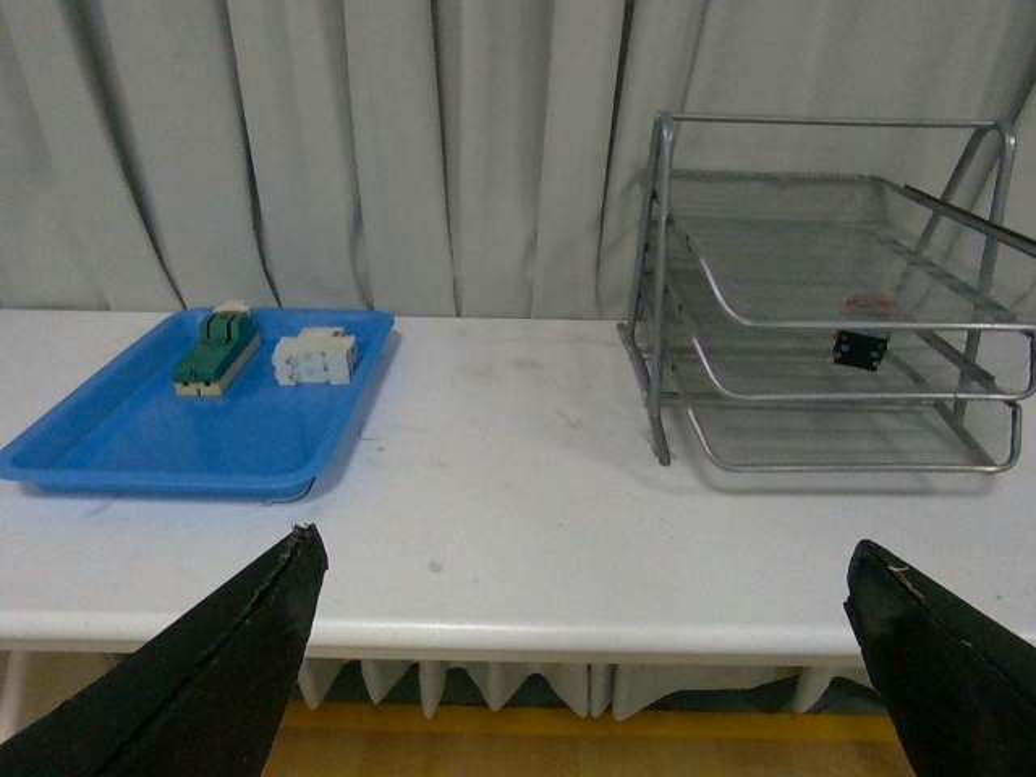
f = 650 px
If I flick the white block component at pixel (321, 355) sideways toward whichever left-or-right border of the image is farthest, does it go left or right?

Right

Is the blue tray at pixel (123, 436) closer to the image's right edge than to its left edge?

No

